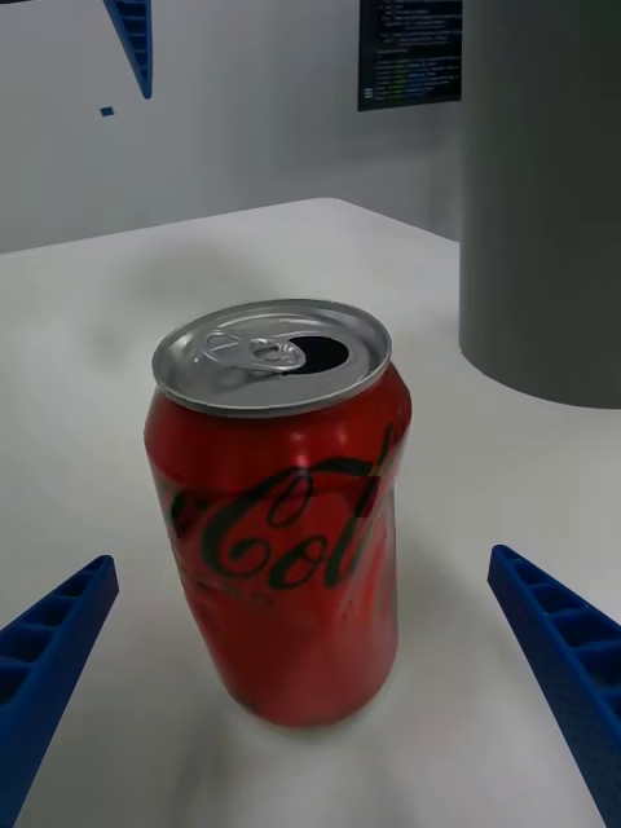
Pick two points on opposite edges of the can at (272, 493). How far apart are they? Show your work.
Real size ~ 12.9 cm
Edges: (259, 715), (285, 299)
Apparent size = sqrt((285 - 259)**2 + (715 - 299)**2) = 417 px
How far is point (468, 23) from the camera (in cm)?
26.3
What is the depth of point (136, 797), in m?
0.15
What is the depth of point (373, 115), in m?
1.45
